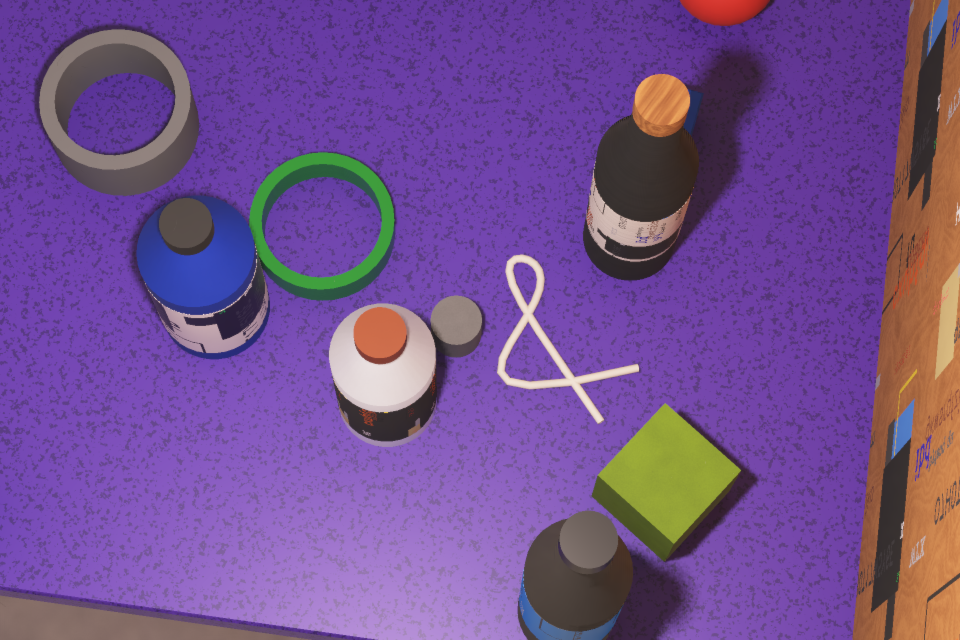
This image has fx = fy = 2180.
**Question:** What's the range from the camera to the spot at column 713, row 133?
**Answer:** 1.42 m

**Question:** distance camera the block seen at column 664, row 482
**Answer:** 1.29 m

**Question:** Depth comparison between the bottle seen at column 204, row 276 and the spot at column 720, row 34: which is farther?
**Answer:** the spot at column 720, row 34

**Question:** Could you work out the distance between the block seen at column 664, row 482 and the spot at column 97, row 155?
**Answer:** 0.41 m

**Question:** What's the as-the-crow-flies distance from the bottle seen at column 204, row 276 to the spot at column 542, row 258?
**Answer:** 0.25 m

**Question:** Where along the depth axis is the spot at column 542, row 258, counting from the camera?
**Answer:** 1.40 m

